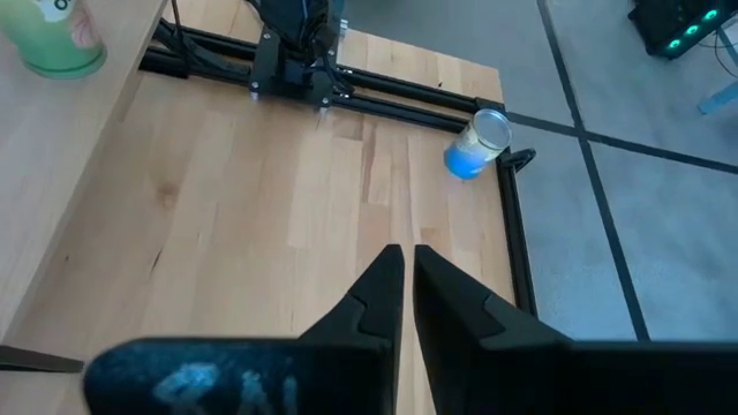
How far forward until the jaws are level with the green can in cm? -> 23.4 centimeters
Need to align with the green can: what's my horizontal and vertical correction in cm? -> Left: 26.9 centimeters, up: 8.6 centimeters
